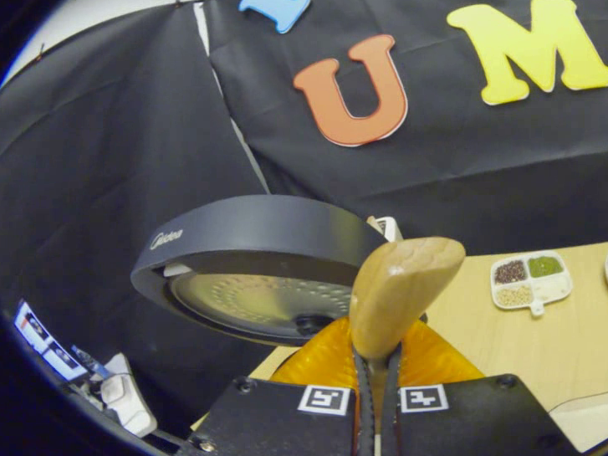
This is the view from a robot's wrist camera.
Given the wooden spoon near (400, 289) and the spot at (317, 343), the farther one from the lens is the spot at (317, 343).
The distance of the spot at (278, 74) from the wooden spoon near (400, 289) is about 81 centimeters.
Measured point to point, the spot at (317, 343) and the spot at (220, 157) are 81 centimeters apart.
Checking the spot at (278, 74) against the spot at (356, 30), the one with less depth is the spot at (356, 30).
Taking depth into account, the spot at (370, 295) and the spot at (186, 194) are 92 centimeters apart.
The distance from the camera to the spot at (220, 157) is 81 centimeters.
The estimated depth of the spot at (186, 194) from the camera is 88 centimeters.
